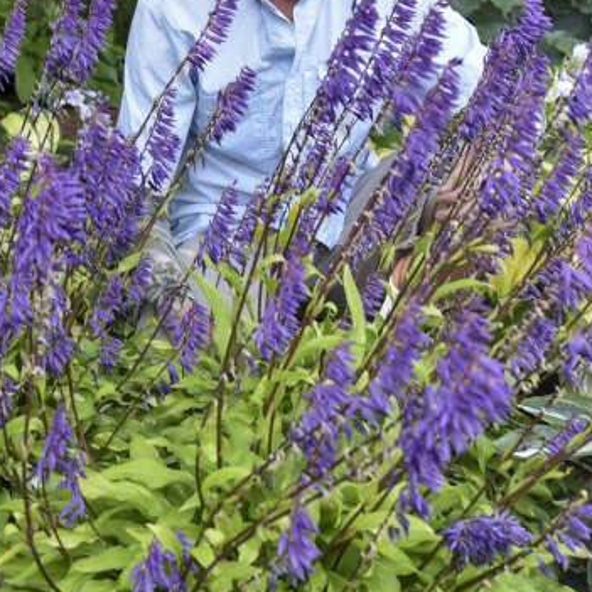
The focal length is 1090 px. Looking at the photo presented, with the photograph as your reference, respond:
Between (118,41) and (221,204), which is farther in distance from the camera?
(118,41)

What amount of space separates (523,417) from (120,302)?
1306 millimetres

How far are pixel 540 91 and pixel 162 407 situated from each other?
125 centimetres

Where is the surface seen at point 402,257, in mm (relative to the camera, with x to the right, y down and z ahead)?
(335, -124, 3476)

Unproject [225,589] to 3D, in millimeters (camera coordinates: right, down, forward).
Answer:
(-135, 552, 2102)

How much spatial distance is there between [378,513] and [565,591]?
79cm

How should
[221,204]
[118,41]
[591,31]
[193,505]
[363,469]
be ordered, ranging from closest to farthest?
[363,469]
[193,505]
[221,204]
[591,31]
[118,41]

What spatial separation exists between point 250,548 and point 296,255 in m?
0.56

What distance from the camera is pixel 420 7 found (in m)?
3.73

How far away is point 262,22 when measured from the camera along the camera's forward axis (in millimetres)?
3641

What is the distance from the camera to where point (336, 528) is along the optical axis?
225 cm

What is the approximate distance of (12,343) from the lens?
2594 mm

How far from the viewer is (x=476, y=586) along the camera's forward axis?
225 centimetres

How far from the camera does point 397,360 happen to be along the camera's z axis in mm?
1642

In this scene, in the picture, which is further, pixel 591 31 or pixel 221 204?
pixel 591 31

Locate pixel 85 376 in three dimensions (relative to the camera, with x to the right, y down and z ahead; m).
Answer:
(-0.53, 0.20, 2.74)

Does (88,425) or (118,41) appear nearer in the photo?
(88,425)

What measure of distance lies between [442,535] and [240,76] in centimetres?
110

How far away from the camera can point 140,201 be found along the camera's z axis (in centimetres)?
273

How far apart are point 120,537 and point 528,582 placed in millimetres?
925

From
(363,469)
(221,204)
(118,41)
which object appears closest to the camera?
(363,469)

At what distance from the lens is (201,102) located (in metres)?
3.64

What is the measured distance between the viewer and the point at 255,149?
3773 mm
